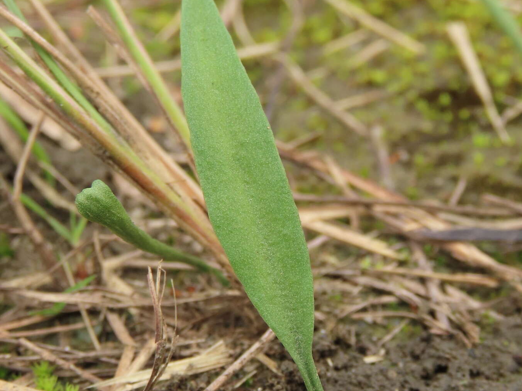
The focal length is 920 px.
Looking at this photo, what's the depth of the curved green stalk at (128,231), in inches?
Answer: I'd estimate 3.8 in.
